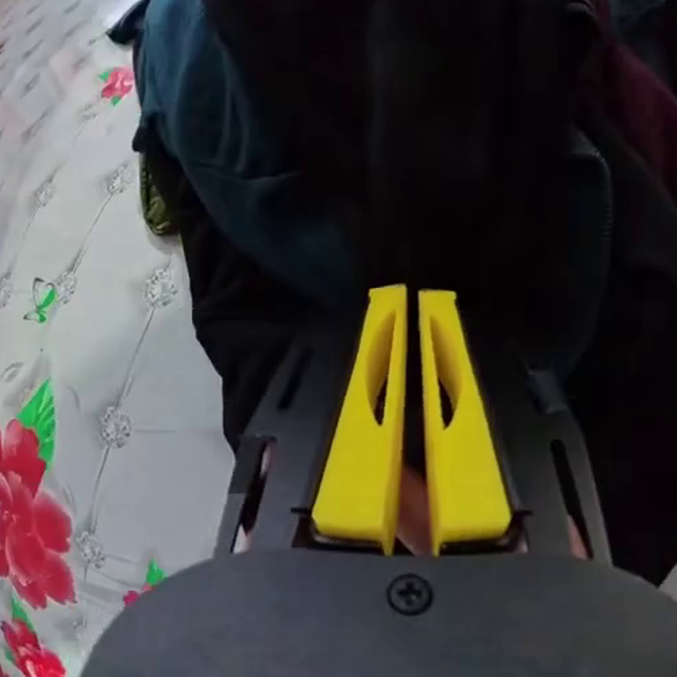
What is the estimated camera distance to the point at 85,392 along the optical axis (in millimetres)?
350

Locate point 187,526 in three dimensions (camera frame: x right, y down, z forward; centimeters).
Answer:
(-14.0, 16.9, 31.3)

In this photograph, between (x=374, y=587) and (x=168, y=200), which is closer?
(x=374, y=587)

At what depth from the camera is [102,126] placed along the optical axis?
0.42 meters

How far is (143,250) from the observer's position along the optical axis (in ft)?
1.21

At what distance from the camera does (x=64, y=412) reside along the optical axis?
1.148 feet

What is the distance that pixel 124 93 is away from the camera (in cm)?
42.9

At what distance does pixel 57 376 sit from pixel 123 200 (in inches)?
8.14

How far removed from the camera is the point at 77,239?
0.39m

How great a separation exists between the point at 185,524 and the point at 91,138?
48.8 centimetres

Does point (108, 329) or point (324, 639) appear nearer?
point (324, 639)

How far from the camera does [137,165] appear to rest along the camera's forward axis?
39.3 cm

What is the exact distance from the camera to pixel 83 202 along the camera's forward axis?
399 millimetres

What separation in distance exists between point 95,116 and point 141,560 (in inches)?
21.79

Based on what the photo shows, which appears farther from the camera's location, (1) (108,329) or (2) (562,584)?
(1) (108,329)

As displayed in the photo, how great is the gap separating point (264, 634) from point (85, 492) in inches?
15.65

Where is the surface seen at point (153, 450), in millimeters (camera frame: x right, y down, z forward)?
(-174, 105, 329)

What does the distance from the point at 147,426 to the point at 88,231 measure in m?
0.24

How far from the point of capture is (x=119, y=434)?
337 millimetres

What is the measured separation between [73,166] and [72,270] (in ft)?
0.53

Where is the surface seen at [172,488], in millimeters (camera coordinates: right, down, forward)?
(-154, 137, 321)
